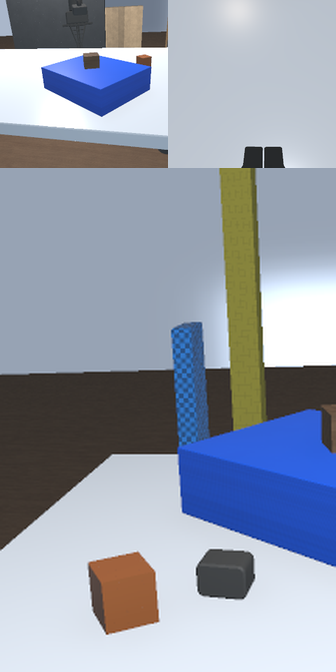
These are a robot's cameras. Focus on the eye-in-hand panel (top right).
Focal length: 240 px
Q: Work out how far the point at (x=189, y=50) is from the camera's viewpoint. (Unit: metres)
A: 0.181
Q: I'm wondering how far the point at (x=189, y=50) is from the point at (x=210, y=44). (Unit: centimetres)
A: 1.7
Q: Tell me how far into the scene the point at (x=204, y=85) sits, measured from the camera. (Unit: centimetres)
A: 18.6
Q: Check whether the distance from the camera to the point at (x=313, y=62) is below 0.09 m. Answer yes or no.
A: No.
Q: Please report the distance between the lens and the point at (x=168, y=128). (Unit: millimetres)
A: 196
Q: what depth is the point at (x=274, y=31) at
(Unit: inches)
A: 6.9
